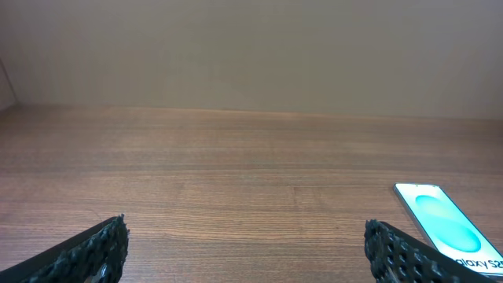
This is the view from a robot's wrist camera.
1. Which direction, left or right, aligns the end effector with the phone?
right
2. How much do I need to move up or down, in my own frame, to center the gripper on the phone?
down: 16.5 centimetres
3. Robot self-check: advance 9 centimetres in gripper direction; still short of the phone? Reply YES or NO.
YES
